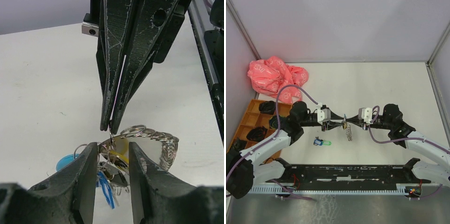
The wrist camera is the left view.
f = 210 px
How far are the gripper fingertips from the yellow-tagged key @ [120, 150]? The yellow-tagged key @ [120, 150] is 0.6 inches away.
